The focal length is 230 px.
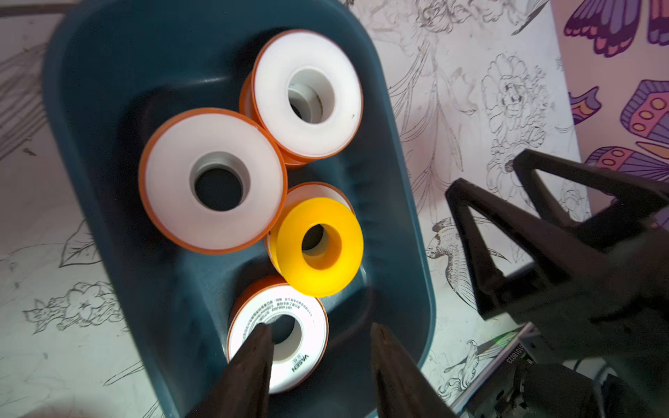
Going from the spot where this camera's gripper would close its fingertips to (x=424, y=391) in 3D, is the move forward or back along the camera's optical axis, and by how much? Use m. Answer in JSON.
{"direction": "back", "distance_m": 0.034}

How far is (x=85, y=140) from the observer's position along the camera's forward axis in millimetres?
105

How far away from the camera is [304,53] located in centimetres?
13.3

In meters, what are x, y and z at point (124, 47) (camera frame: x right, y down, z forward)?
(-0.095, -0.070, 0.111)

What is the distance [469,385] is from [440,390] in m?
0.046

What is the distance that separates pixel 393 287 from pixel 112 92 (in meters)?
0.216

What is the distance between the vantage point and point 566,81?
366mm

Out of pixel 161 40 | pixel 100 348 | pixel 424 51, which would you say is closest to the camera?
pixel 161 40

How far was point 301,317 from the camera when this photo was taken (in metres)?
0.163

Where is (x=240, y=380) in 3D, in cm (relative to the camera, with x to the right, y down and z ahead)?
(-2.3, 4.6, 6.6)

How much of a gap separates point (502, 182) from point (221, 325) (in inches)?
13.27

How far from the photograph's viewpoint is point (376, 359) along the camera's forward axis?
3.63 inches

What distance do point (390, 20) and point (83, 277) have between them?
30.5cm

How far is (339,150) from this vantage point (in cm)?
14.4

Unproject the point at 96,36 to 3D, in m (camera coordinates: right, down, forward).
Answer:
(-0.096, -0.067, 0.099)

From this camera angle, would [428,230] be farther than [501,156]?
No

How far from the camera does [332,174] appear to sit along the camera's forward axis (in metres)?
0.197

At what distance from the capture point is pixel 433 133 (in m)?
0.246

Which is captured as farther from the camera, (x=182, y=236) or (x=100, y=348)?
(x=100, y=348)

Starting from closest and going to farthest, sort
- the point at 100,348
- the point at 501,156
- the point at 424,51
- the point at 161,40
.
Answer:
the point at 161,40 → the point at 100,348 → the point at 424,51 → the point at 501,156

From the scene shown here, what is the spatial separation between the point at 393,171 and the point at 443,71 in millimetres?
169

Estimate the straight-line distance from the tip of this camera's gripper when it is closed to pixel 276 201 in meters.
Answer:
0.069

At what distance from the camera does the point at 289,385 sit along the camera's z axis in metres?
0.161

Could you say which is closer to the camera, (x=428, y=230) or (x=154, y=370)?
(x=154, y=370)

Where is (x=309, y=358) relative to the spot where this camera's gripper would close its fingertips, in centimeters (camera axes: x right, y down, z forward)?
(-1.0, 5.1, 7.1)

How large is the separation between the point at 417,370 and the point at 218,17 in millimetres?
168

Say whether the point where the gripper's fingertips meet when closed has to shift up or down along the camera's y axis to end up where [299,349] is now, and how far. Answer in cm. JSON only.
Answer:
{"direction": "down", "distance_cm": 4.3}
